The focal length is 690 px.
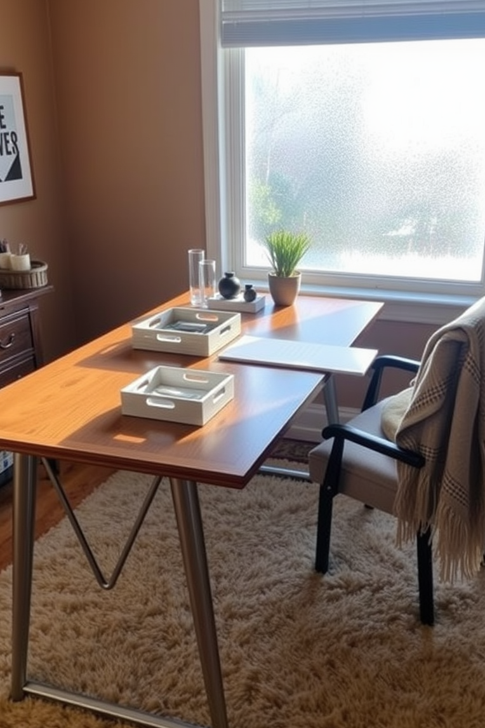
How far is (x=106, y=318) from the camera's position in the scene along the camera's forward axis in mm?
3494

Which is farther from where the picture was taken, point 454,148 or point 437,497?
point 454,148

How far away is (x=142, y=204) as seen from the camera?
10.6 feet

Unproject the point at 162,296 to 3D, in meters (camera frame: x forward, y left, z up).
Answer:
(3.35, 0.39, 0.33)

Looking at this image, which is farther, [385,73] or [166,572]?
[385,73]

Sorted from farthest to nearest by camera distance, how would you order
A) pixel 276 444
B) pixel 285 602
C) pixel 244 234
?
pixel 244 234
pixel 285 602
pixel 276 444

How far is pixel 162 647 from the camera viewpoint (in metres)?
2.00

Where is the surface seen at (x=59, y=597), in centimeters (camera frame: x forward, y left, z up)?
(220, 57, -72)

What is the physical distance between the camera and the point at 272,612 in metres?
2.12

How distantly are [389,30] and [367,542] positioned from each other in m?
1.95

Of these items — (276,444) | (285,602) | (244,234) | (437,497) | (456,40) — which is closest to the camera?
(276,444)

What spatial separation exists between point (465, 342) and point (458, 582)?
955 mm

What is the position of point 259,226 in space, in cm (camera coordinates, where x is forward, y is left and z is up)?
(318, -8, 64)

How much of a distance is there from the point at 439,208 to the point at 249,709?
2.06 meters

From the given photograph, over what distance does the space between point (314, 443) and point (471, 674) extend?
1.46 m

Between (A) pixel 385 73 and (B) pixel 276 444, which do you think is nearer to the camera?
(B) pixel 276 444

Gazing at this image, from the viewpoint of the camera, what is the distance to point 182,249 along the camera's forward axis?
10.6 ft

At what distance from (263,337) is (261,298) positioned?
401mm

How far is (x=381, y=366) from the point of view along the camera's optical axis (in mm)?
2374

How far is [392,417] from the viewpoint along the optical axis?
84.1 inches

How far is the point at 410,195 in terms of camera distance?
2913mm

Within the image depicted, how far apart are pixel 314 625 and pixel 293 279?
1.20 metres

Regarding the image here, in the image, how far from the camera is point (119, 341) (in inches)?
86.5
